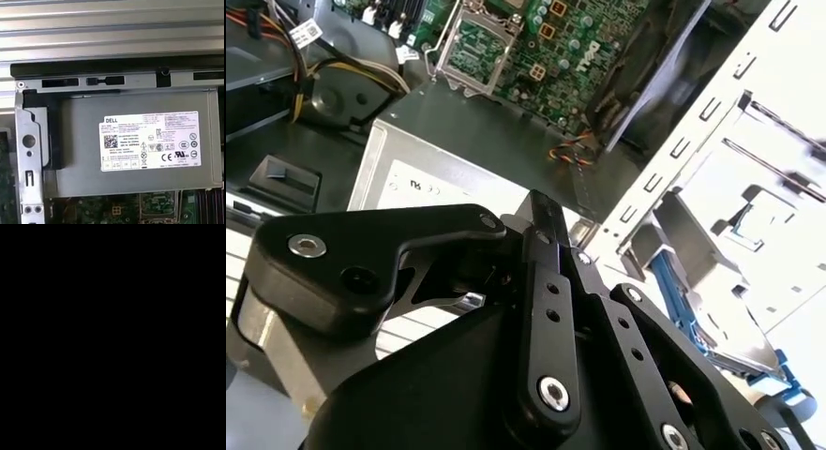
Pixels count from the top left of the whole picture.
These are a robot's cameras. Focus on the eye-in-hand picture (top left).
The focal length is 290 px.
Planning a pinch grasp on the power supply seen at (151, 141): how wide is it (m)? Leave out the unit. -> 0.076
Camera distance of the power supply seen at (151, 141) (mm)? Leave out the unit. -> 223
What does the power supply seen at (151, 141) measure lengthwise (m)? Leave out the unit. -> 0.121
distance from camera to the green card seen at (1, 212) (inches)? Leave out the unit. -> 12.4
